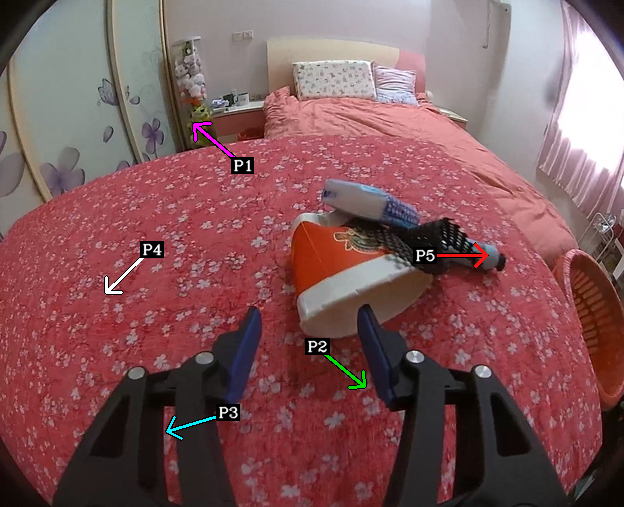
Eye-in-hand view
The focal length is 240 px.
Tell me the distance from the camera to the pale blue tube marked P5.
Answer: Maybe 17 cm.
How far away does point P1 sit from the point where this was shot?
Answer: 166 cm or so.
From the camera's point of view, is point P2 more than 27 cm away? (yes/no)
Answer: No
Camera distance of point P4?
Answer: Point P4 sits about 16 cm away.
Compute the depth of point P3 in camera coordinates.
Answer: About 10 cm.
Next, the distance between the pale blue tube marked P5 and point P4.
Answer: They're about 34 cm apart.
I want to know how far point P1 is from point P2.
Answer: About 221 cm apart.
